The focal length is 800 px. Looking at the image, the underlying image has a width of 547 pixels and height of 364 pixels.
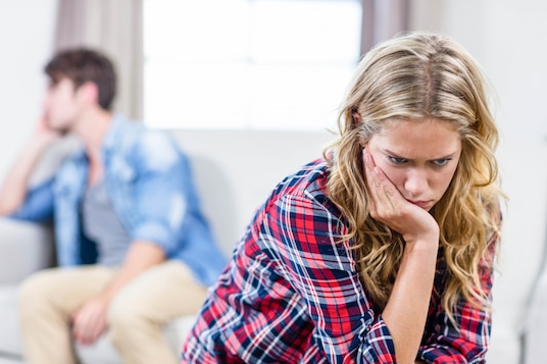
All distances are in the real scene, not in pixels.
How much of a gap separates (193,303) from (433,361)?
99 cm

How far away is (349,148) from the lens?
3.43ft

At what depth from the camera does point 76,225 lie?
2.31 meters

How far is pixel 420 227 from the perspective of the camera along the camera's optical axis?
106cm

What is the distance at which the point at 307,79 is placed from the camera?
4341 mm

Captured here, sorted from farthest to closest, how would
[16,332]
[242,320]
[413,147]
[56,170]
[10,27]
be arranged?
[10,27]
[56,170]
[16,332]
[242,320]
[413,147]

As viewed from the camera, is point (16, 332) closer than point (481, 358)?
No

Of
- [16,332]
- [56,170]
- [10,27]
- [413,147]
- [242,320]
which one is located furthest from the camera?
[10,27]

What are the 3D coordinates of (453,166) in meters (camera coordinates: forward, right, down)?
(1.04, 0.23, -0.02)

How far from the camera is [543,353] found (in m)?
1.79

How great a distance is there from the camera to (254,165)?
2.39 metres

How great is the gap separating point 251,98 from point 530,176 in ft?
7.48

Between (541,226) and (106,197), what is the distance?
1.21m

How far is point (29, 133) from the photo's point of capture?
388 centimetres

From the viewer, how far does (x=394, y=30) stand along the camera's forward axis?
3.80 m

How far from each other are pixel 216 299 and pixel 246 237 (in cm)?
12

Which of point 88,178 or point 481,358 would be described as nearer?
point 481,358

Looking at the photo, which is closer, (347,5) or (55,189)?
(55,189)

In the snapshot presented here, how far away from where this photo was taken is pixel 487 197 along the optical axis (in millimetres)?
1200

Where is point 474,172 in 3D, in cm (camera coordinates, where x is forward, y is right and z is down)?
(111, 28, -1)

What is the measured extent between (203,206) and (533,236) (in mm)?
934

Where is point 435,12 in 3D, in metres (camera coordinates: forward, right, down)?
(3.85, 0.77, -0.81)

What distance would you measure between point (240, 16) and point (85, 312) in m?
2.55
